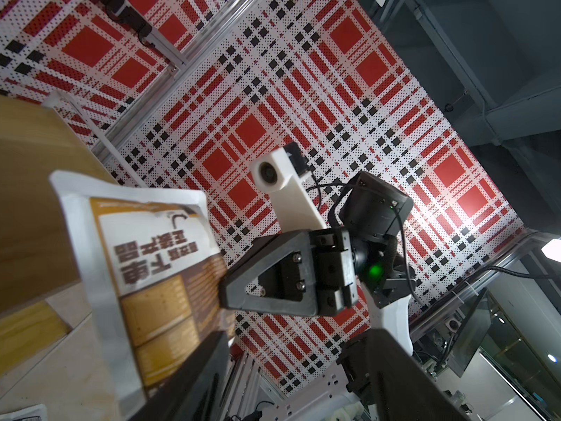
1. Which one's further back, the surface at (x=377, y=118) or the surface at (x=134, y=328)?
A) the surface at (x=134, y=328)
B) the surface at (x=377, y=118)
B
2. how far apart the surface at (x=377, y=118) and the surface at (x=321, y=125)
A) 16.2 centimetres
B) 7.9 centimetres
A
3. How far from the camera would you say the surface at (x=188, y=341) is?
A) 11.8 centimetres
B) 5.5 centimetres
A
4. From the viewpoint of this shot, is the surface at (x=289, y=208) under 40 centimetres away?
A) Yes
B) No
A
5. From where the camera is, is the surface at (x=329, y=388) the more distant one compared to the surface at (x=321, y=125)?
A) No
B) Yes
A
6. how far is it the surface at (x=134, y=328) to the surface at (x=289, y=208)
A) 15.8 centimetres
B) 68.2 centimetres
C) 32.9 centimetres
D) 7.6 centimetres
A
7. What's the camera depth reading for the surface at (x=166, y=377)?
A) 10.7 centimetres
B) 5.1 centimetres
A
